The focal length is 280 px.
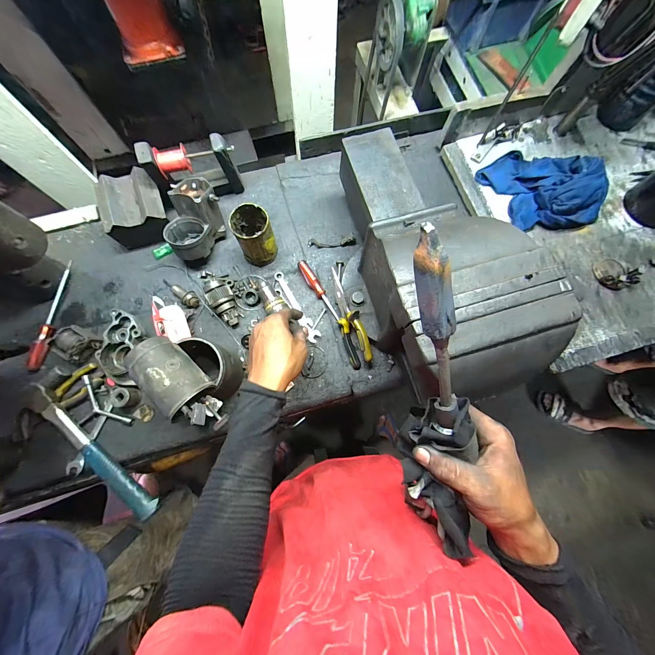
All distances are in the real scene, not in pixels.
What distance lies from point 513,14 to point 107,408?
150.5 cm

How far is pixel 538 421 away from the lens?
140.0 centimetres

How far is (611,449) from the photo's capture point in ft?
4.289

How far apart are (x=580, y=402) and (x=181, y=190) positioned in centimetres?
197.7

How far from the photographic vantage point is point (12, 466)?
0.499 m

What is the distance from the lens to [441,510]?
0.840ft

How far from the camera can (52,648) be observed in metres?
0.392

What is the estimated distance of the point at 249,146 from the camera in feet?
3.015

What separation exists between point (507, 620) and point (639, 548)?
1.818 meters

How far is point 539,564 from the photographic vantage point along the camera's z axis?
25.6 centimetres

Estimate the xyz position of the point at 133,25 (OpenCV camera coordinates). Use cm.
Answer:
(-38.9, -60.6, 55.6)

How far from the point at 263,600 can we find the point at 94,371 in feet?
1.774

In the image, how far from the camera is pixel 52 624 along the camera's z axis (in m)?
0.400

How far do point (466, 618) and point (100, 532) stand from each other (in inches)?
26.65

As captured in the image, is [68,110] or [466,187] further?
[68,110]

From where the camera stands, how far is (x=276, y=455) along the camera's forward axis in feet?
4.082

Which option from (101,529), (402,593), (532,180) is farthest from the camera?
(532,180)

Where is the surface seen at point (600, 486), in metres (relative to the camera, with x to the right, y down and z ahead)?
(1.294, 0.755, 1.312)

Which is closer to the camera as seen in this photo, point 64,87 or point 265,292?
point 265,292

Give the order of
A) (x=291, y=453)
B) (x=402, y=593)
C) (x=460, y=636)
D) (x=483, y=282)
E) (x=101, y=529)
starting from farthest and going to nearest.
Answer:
1. (x=291, y=453)
2. (x=101, y=529)
3. (x=483, y=282)
4. (x=402, y=593)
5. (x=460, y=636)

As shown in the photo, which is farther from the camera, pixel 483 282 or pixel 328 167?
pixel 328 167

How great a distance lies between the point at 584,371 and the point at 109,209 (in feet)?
6.412

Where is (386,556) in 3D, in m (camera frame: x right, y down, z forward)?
(0.058, 0.226, 0.274)
